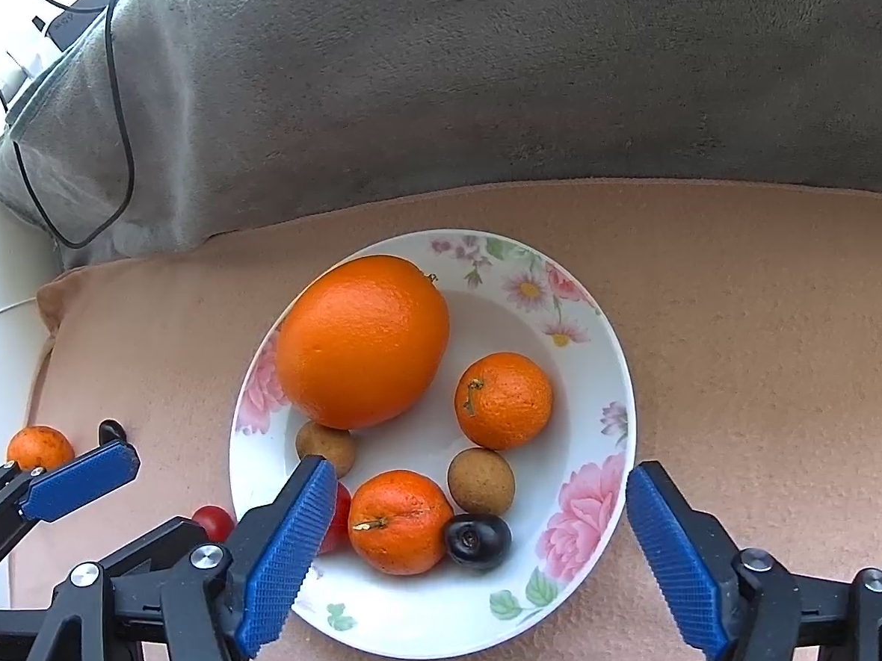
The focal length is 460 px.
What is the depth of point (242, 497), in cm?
18.4
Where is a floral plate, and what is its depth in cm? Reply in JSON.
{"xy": [510, 299], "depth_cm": 19.3}
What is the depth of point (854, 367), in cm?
14.9
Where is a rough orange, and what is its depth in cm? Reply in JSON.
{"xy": [505, 396], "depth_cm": 16.0}
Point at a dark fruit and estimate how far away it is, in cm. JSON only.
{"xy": [476, 538], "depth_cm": 14.9}
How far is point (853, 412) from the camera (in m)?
0.14
